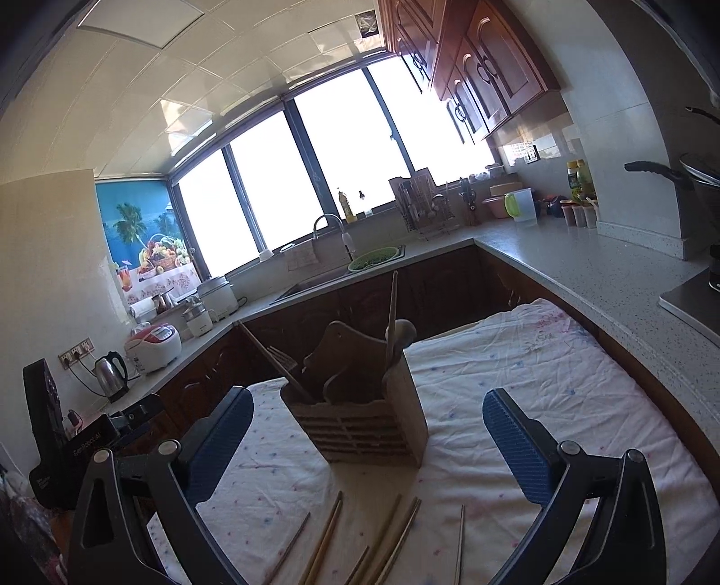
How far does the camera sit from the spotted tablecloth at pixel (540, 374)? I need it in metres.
Maybe 0.345 metres.
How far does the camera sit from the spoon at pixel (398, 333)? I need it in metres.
Maybe 0.312 metres.
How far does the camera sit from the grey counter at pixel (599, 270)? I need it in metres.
Maybe 0.424 metres.
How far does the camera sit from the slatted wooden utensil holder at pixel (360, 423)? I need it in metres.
Maybe 0.291 metres.
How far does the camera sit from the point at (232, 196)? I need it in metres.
Maybe 2.020 metres.
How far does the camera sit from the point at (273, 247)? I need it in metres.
Maybe 2.141 metres.
